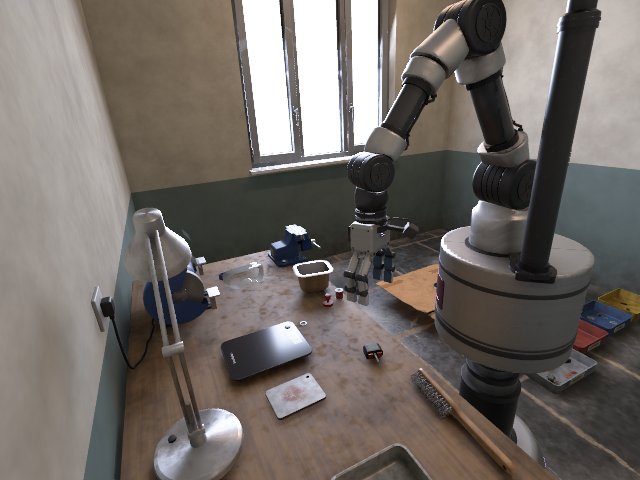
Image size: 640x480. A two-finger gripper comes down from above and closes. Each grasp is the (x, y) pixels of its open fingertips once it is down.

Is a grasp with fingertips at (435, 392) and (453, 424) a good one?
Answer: No

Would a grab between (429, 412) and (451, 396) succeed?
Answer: Yes

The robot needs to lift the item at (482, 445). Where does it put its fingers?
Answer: [[437, 421], [450, 394]]

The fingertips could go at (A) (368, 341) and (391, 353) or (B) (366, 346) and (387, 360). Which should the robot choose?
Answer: B

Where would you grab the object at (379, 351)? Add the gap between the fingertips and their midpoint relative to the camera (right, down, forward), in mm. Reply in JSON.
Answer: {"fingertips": [[361, 347], [385, 359]], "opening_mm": 76, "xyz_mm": [142, 301, 905]}

